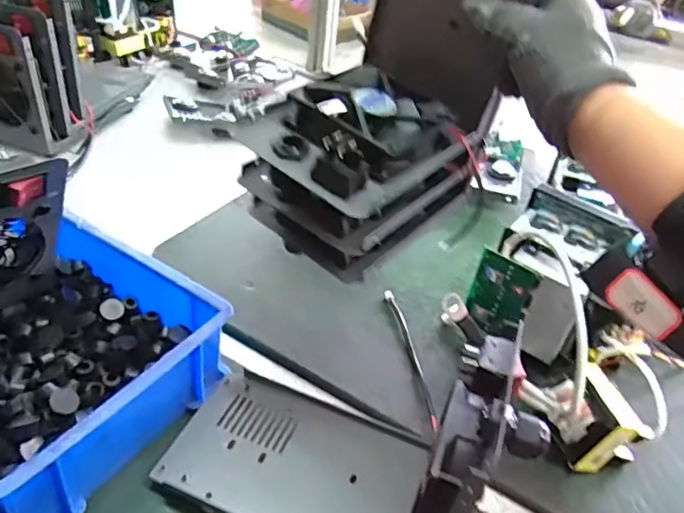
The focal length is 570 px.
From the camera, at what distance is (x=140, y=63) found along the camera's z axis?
1.073 m

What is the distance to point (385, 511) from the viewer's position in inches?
15.88

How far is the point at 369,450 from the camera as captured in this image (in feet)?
1.449

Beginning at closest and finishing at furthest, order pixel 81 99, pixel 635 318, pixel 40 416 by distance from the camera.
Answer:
1. pixel 635 318
2. pixel 40 416
3. pixel 81 99

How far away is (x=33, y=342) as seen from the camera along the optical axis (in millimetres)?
442

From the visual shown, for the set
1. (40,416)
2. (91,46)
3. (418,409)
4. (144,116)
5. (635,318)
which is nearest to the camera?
(635,318)

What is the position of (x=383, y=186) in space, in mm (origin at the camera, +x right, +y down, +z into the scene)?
(27, -45, 366)

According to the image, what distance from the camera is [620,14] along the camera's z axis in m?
1.903

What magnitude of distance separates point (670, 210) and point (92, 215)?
64.7 centimetres

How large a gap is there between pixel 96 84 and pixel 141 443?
0.721 metres

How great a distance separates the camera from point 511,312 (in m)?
0.485

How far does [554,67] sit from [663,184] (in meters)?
0.095

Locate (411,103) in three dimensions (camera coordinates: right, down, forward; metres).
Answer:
(0.053, -0.116, 0.432)

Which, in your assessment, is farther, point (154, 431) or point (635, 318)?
point (154, 431)

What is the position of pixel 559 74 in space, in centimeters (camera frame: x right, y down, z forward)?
(12.8, -10.7, 33.5)

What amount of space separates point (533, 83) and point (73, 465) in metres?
0.380

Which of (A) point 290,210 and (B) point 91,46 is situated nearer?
(A) point 290,210

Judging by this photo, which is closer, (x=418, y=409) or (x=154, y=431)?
(x=154, y=431)

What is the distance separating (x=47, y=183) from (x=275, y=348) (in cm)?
23.7

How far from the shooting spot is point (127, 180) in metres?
0.783

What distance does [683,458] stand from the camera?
1.591ft

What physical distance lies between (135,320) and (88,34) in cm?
75.5

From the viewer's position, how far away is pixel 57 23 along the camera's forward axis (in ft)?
2.397
